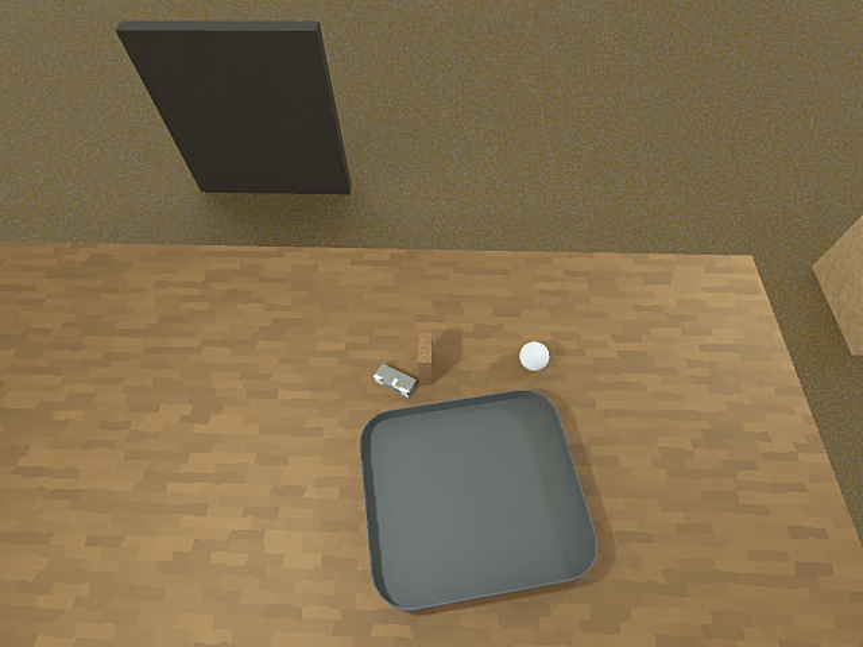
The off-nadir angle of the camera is 32°.
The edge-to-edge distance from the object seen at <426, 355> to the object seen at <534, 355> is 17.1 cm.
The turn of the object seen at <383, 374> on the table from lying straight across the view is 29°.
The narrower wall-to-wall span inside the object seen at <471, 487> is 32.1 cm.
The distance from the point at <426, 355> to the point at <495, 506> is 28.8 cm.
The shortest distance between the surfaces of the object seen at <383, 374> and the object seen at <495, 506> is 3.2 cm.
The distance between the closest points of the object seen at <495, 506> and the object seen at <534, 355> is 5.0 cm.
